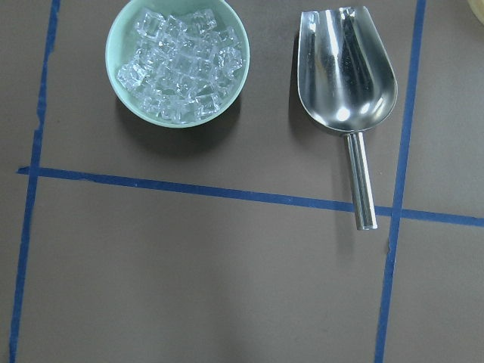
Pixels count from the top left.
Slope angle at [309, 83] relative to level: 27°
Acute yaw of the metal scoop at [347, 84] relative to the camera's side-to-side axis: 89°
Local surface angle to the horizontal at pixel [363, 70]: 30°
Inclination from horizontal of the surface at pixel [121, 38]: 66°
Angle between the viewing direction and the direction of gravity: 0°
